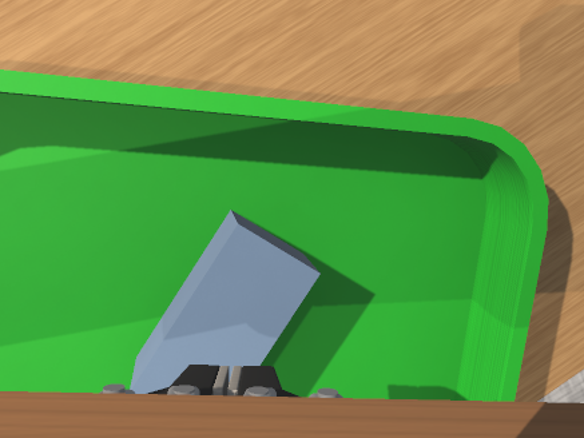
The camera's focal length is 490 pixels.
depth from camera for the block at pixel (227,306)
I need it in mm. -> 184
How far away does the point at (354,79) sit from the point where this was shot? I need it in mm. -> 210
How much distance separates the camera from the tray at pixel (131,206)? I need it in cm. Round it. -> 20
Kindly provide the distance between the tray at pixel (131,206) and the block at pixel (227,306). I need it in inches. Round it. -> 2
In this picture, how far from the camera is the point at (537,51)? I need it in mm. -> 225
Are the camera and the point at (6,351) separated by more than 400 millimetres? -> no
